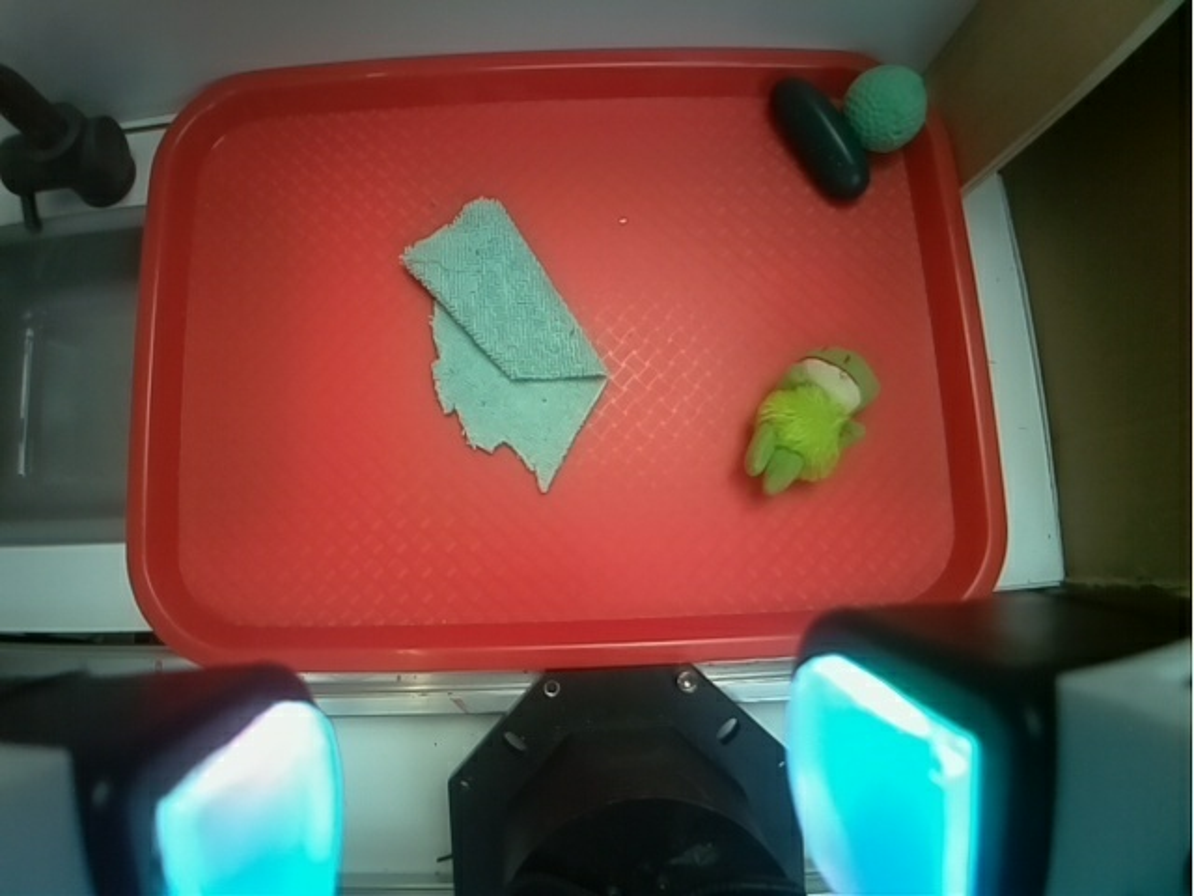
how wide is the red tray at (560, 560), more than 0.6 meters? No.
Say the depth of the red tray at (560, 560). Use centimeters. Approximately 29.9 centimeters.
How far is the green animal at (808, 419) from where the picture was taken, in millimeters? I'd say 280 millimeters.
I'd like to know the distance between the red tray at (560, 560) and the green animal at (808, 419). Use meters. roughly 0.134 meters
